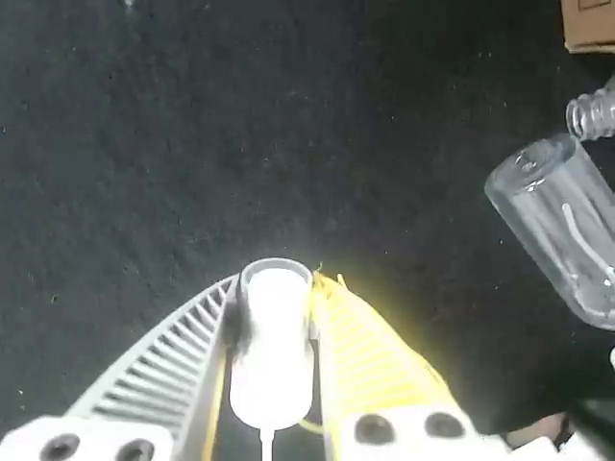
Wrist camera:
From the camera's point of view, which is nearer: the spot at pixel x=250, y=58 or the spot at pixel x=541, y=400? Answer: The spot at pixel x=250, y=58
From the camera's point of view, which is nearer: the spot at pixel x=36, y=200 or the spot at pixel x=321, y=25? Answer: The spot at pixel x=321, y=25
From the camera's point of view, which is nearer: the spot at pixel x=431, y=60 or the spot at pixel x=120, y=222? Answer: The spot at pixel x=431, y=60
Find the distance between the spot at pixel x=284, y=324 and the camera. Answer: 0.118 m
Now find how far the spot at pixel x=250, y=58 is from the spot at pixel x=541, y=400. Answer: 0.251 m
